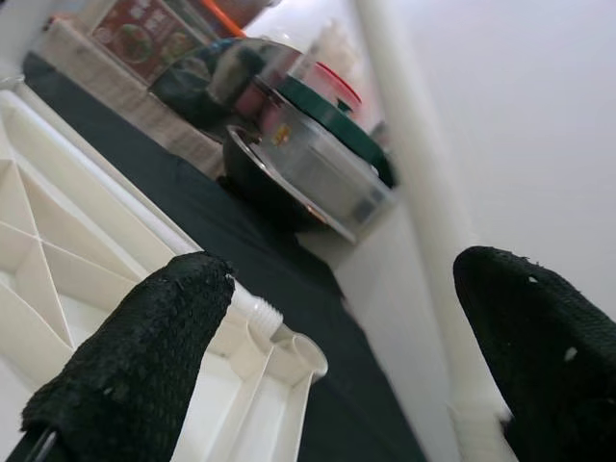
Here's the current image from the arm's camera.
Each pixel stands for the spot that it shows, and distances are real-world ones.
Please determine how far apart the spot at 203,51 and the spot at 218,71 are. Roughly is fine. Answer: About 6 centimetres, straight-line.
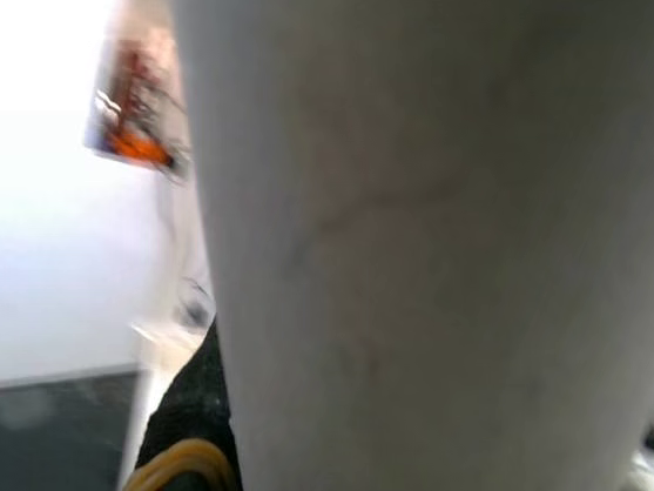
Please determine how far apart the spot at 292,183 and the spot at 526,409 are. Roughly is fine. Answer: About 4 centimetres, straight-line.
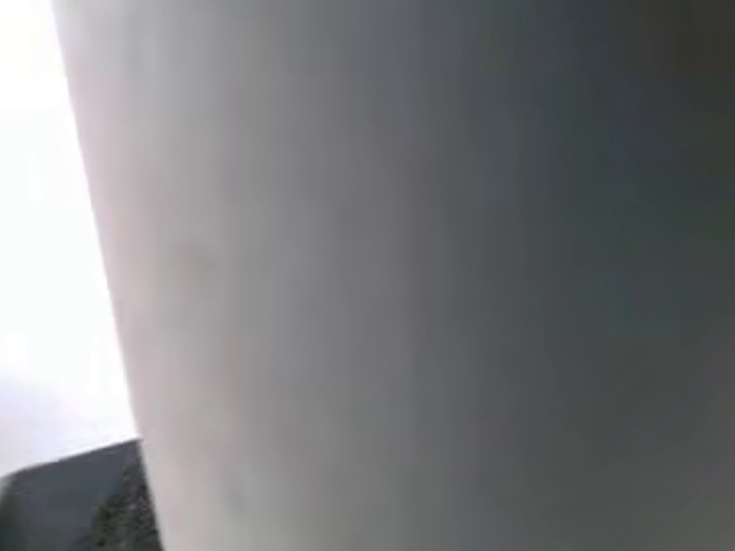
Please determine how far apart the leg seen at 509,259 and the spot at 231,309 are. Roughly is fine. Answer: About 2 centimetres, straight-line.
